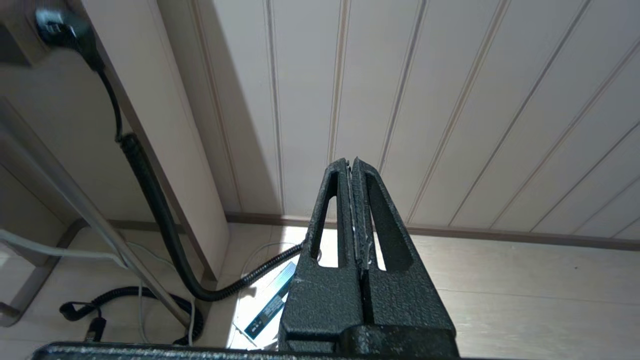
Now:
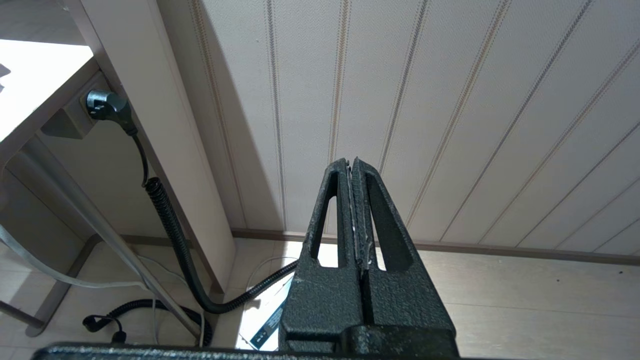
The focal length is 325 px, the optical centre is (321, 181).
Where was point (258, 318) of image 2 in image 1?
[254, 307]
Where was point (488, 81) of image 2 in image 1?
[508, 36]
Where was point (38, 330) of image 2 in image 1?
[13, 319]
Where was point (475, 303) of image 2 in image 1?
[487, 291]
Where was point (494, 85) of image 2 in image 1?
[514, 40]
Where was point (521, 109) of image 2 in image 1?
[543, 70]
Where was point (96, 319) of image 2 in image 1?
[75, 306]
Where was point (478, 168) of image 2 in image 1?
[492, 141]
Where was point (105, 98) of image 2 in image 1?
[59, 16]
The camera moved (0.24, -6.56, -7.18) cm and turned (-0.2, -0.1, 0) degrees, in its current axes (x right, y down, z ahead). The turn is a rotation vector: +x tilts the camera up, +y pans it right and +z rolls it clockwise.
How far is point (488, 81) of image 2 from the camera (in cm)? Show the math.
Match in image 1: (508, 36)
Lens distortion: small
With the camera's turn undone = (508, 36) rotated by (0.2, 0.1, 0) degrees = (509, 34)
Shift in y = 34 - 81 = -47 px
Pixels from centre = 34 - 181 = -147 px
Depth = (focal length × move down - pixels from centre × move ahead) / shift = (325 × (-6.56) - (-147) × (-7.18)) / (-47) = (-2132 - 1055.46) / (-47) = -3187.46 / (-47) = 67.8 cm
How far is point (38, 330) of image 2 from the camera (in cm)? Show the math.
Match in image 1: (13, 319)
Lens distortion: small
With the camera's turn undone = (13, 319) rotated by (0.2, 0.1, 0) degrees = (15, 317)
Shift in x = 15 - 38 = -23 px
Pixels from centre = 15 - 321 = -306 px
Depth = (focal length × move right - pixels from centre × move ahead) / shift = (325 × 0.24 - (-306) × (-7.18)) / (-23) = (78 - 2197.08) / (-23) = -2119.08 / (-23) = 92.1 cm
